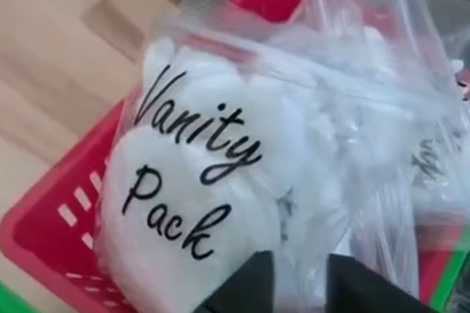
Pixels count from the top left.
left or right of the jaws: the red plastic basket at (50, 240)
Left.
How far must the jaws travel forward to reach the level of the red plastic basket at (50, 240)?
1.8 centimeters.
